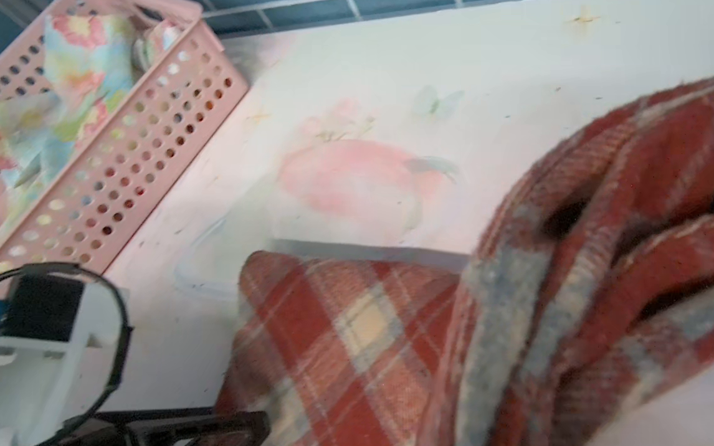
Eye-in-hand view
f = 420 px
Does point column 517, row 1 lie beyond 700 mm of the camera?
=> no
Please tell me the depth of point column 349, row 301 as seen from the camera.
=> Around 294 mm.
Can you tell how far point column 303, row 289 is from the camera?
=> 319 mm.
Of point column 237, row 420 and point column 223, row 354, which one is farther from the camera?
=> Point column 223, row 354 is more distant.
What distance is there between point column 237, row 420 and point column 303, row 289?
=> About 89 mm, straight-line.
